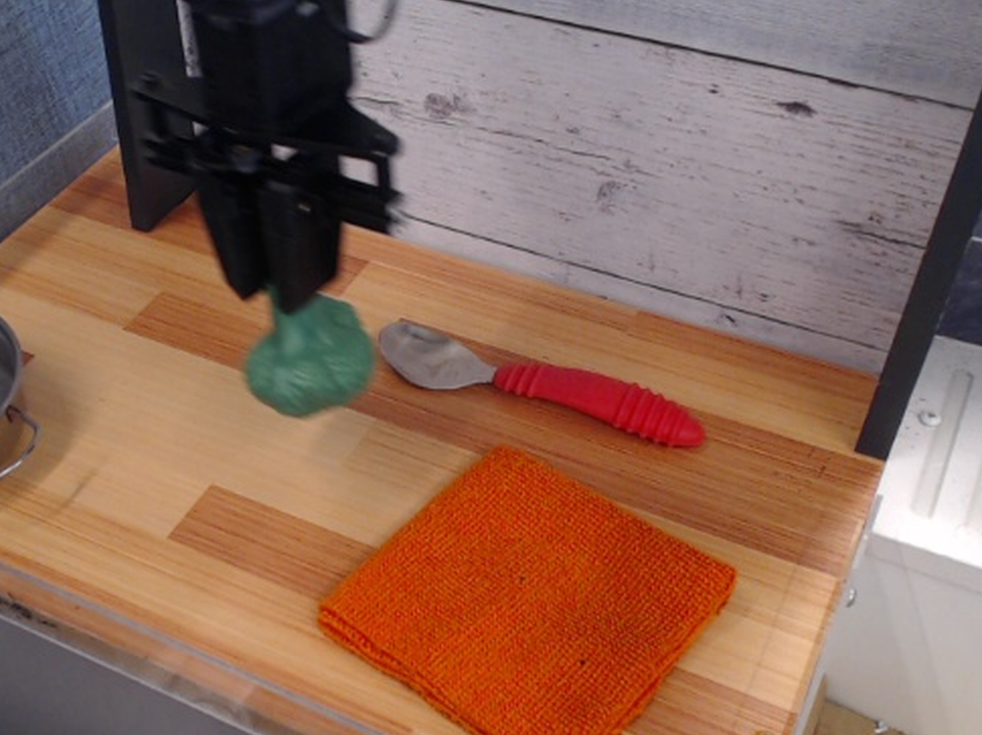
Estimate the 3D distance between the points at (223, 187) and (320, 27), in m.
0.060
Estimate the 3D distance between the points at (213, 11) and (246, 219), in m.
0.083
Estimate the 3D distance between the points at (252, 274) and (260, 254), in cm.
0.8
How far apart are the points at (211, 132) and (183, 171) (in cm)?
2.1
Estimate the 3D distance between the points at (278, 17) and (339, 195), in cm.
5.6
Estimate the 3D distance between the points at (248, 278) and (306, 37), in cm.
8.9
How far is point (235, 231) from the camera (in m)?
0.416
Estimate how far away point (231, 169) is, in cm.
40.4
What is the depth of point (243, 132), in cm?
38.1
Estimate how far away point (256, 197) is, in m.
0.420
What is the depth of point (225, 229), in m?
0.412
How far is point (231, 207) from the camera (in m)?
0.410
